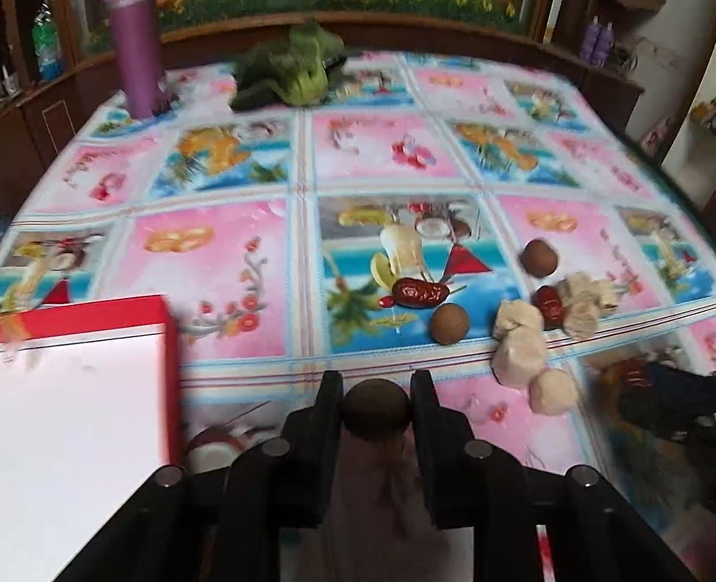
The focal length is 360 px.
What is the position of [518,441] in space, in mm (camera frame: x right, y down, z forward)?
(77, 73, 148)

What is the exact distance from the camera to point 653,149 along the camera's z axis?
36.47 inches

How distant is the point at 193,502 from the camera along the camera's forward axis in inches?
2.50

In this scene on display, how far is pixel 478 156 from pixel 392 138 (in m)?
0.08

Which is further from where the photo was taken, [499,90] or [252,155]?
[499,90]

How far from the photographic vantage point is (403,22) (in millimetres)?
913

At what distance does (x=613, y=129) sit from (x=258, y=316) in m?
0.59

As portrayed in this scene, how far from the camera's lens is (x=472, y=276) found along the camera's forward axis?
21.1 cm

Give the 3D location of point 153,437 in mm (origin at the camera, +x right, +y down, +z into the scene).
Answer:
(-95, 67, 135)

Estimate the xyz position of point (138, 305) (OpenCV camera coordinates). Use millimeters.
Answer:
(-111, 7, 154)

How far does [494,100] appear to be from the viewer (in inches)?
15.98

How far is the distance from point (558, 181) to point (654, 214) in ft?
0.45

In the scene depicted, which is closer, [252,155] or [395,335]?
[395,335]

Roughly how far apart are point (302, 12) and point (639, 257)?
118.5 centimetres

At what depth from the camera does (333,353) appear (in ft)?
0.57

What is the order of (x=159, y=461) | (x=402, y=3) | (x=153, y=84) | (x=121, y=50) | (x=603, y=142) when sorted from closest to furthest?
(x=159, y=461) → (x=121, y=50) → (x=153, y=84) → (x=603, y=142) → (x=402, y=3)

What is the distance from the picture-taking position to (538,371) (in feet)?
0.49

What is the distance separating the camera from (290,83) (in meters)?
0.32

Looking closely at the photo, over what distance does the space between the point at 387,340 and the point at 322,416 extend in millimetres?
93

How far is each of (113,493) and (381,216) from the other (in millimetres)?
228

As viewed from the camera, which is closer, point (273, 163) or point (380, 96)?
point (273, 163)

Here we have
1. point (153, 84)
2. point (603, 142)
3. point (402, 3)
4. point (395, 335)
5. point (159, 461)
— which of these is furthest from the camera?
point (402, 3)

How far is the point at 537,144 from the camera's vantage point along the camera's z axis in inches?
13.40
